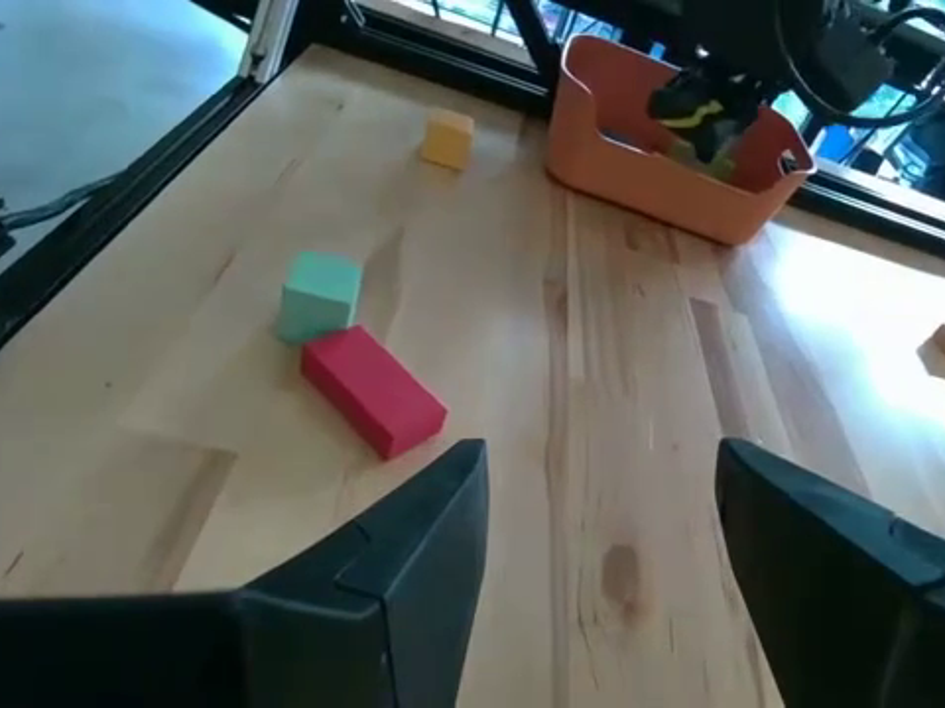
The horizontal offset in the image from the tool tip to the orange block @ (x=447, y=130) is 82mm left.
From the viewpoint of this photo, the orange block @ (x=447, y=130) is 440mm away.
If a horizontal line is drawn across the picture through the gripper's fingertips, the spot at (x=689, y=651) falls below it.
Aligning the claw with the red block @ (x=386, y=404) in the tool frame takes 78mm left and 56mm down.
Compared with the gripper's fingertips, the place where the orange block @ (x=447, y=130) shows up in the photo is higher.
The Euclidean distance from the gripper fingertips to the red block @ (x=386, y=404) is 172mm.
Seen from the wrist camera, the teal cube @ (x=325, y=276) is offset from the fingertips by 110mm left.
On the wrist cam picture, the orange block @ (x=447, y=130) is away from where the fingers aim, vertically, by 46mm up.
